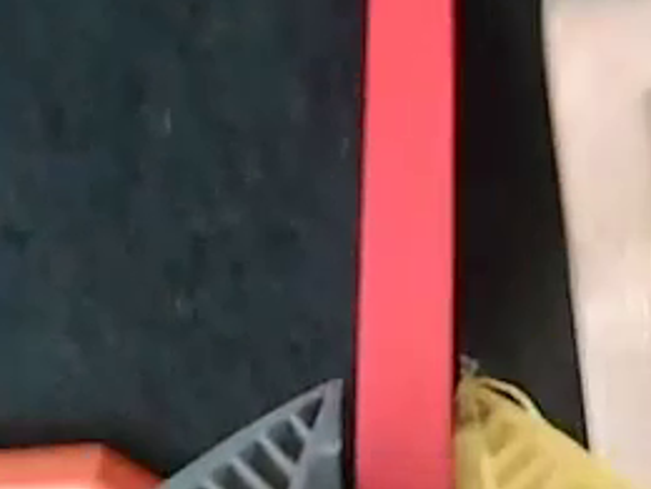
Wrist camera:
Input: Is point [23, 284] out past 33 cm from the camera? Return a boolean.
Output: False
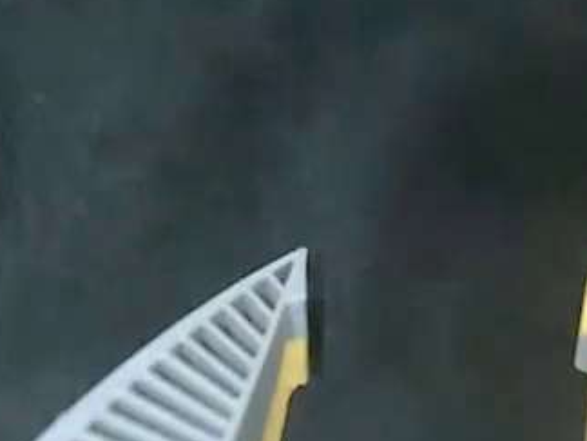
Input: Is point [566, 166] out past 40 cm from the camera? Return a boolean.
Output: False
